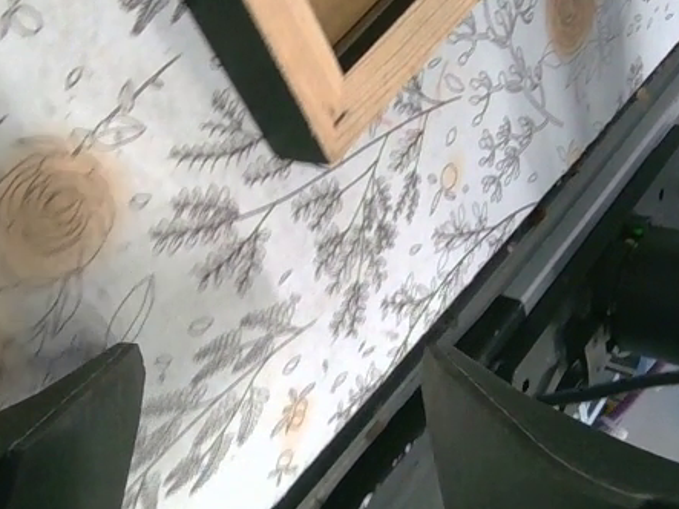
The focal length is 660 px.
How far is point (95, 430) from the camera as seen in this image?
112 mm

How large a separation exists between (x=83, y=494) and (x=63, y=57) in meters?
0.083

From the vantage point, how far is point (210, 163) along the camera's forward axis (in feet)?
0.516

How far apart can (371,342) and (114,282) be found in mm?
97

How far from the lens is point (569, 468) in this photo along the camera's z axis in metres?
0.079

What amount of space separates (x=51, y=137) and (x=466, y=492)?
10.4 cm

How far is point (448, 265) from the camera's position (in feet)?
0.788

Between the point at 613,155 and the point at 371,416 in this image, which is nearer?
the point at 371,416

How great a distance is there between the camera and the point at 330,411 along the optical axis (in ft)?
0.683

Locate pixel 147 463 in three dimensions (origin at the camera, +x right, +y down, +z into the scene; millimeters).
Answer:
(-48, 52, 160)

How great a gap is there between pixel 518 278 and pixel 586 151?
7.1 centimetres

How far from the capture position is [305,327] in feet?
0.631

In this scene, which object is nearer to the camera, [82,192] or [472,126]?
[82,192]

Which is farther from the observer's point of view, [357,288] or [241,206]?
[357,288]

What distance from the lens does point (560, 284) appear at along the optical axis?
297mm

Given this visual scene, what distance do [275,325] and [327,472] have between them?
0.064 meters

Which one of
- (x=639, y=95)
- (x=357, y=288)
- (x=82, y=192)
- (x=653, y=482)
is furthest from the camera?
(x=639, y=95)

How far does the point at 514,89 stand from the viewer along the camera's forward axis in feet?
0.815

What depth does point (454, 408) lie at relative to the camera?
12.5 cm

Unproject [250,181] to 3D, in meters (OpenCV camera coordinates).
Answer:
(-0.023, -0.018, 0.167)

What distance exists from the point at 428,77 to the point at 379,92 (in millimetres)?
53

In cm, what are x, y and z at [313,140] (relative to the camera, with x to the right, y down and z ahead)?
(-0.6, -2.7, 15.5)

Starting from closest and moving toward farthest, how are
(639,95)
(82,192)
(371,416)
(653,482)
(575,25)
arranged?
(653,482) → (82,192) → (371,416) → (575,25) → (639,95)
